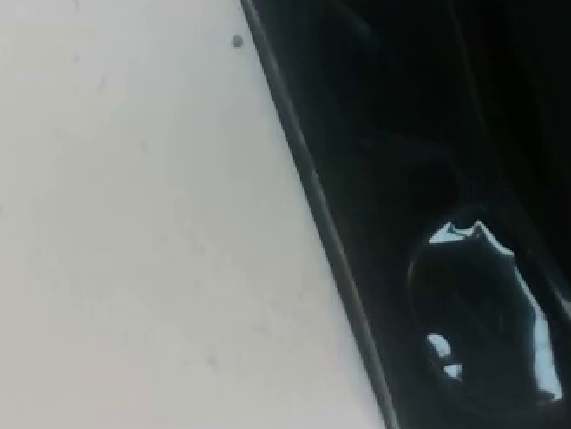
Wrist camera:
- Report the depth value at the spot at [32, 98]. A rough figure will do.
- 29 cm
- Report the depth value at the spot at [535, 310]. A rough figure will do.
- 28 cm
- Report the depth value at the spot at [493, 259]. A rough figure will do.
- 28 cm
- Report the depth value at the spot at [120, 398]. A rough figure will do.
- 29 cm
